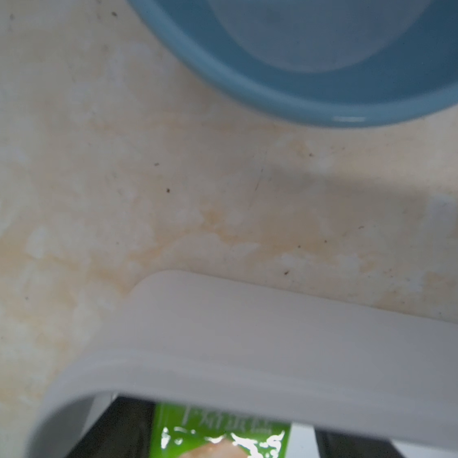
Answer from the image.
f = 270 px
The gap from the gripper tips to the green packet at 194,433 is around 2 cm.
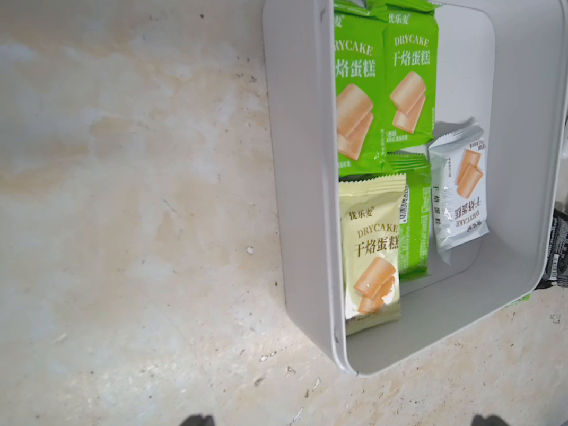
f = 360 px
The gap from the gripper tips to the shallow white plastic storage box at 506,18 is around 25 cm.
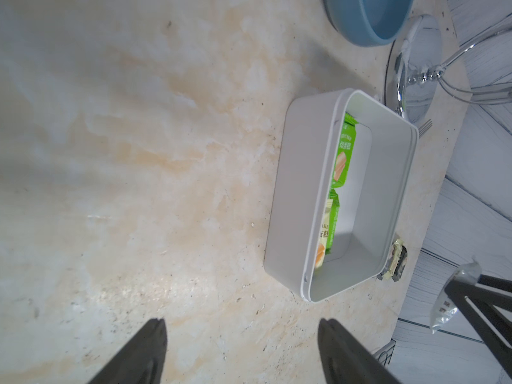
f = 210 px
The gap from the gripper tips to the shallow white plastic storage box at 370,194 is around 28 cm.
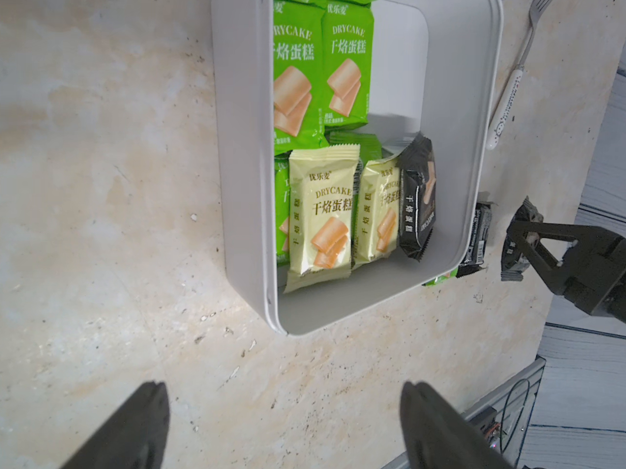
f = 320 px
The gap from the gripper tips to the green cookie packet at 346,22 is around 18 cm.
